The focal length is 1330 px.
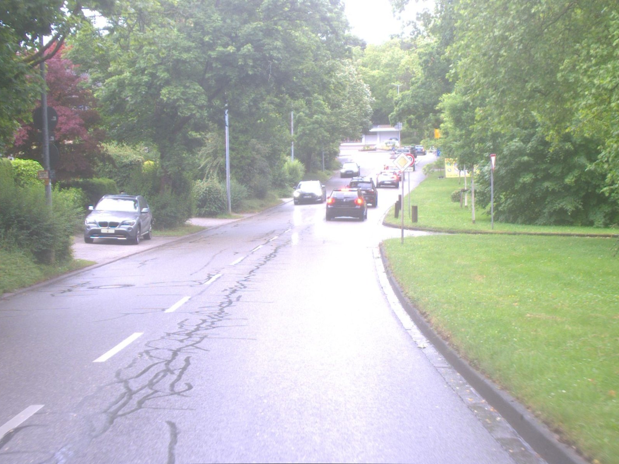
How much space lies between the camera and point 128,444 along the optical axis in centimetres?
871

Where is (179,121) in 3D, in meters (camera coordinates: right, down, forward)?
(-5.06, -4.26, 51.46)

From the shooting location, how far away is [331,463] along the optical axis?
8236 mm

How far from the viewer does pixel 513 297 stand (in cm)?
1993

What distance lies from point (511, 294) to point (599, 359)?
8829 millimetres

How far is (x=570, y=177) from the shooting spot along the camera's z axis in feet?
186

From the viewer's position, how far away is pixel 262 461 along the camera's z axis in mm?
8149

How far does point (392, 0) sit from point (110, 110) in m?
16.5

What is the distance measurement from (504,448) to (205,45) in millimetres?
40033

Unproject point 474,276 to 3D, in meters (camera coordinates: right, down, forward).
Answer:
(3.16, 0.85, 25.52)

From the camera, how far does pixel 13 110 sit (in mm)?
28325

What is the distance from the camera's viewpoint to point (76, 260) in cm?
3187

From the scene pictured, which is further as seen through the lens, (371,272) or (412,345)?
(371,272)

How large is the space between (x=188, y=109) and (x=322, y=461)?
45.5 m

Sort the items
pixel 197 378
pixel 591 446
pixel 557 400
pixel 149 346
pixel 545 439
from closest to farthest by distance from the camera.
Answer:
pixel 591 446, pixel 545 439, pixel 557 400, pixel 197 378, pixel 149 346

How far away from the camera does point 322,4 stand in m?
51.1

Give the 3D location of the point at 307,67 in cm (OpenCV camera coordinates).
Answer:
(-8, -613, 4956)

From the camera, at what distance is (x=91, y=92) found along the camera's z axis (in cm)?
5086

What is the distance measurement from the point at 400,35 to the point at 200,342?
28404mm

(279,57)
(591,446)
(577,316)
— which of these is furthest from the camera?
(279,57)

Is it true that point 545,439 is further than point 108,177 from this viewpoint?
No

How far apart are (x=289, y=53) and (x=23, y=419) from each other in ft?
130

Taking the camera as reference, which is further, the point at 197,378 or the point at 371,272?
the point at 371,272
